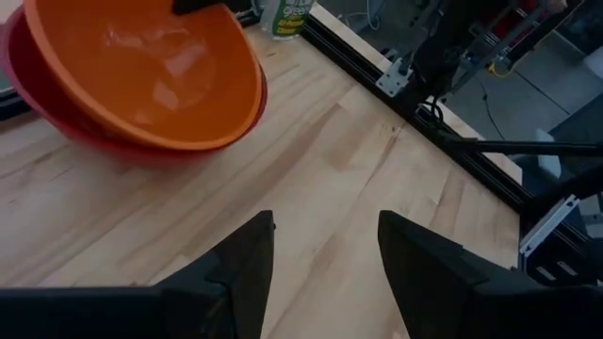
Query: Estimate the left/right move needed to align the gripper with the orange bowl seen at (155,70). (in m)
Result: left 0.205 metres
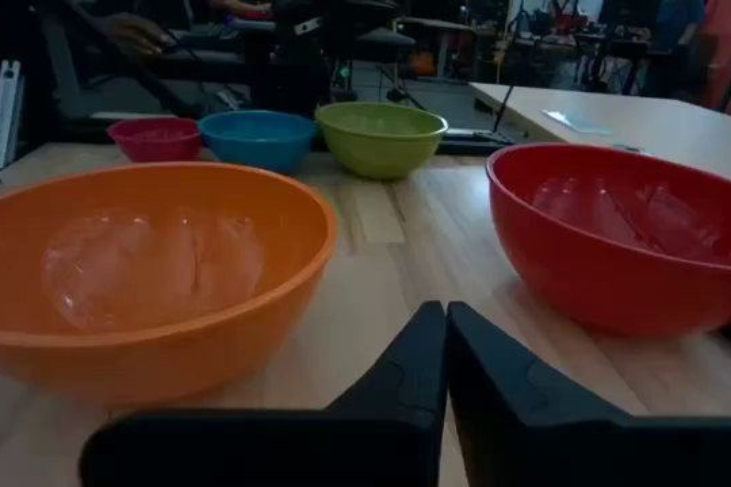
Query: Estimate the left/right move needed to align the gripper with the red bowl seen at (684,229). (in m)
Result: right 0.249 metres
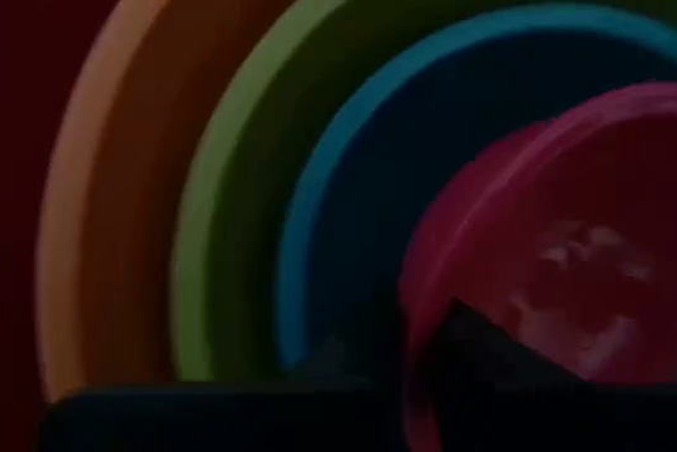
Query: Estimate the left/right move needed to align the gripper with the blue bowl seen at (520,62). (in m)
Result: right 0.035 metres
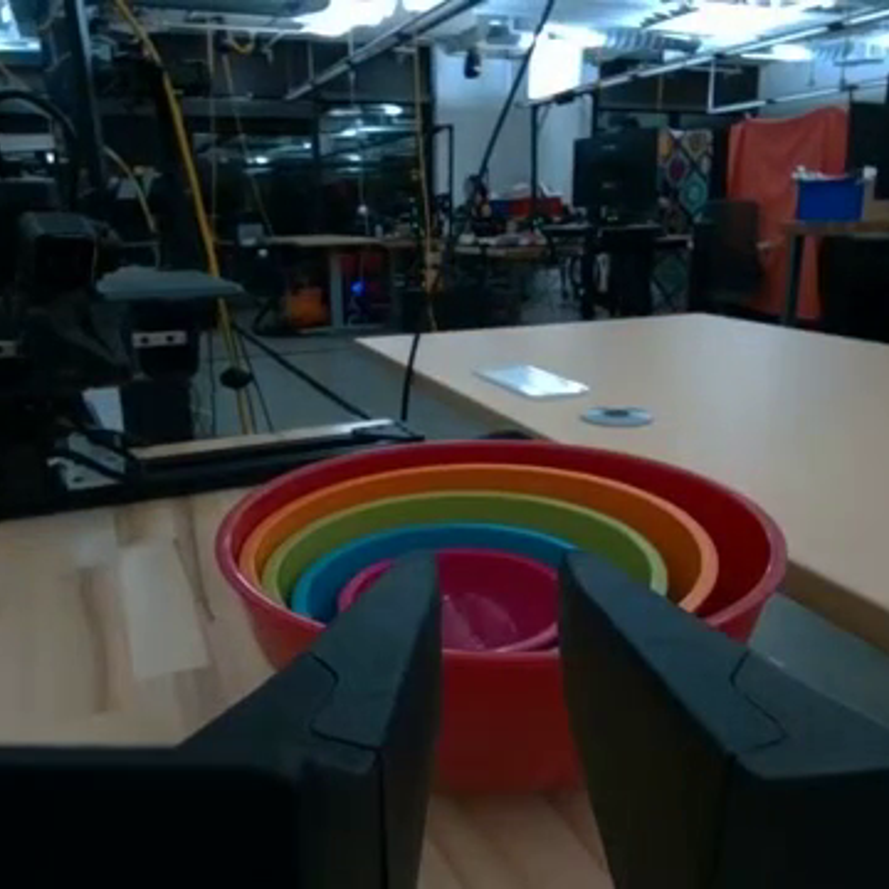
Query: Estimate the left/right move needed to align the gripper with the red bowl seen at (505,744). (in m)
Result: right 0.022 metres
